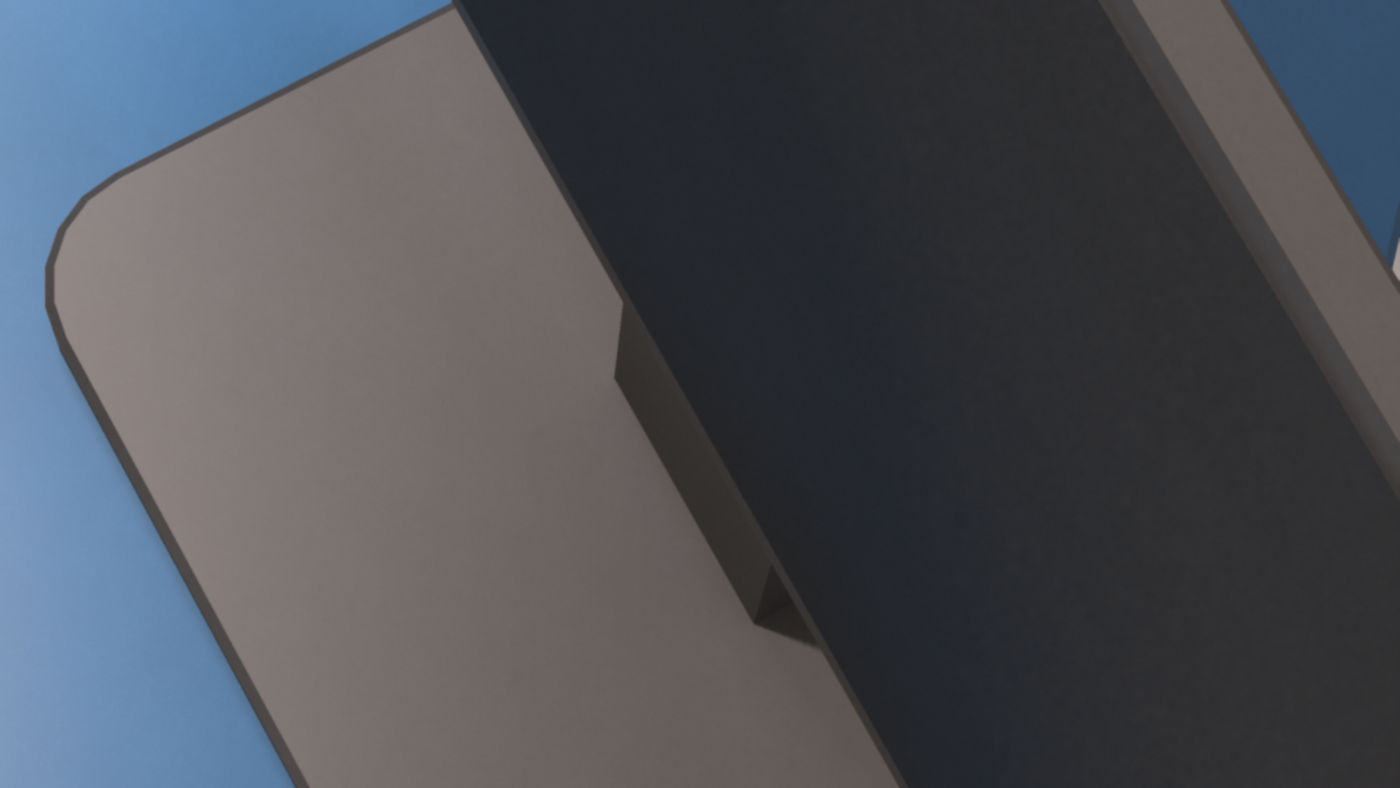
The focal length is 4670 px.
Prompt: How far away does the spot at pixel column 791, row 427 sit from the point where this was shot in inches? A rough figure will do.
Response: 27 inches

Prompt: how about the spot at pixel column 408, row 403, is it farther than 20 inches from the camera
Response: yes

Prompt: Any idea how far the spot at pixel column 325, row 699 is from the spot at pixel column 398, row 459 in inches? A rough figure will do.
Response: 2 inches

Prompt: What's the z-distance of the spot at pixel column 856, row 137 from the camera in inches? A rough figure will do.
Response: 22 inches

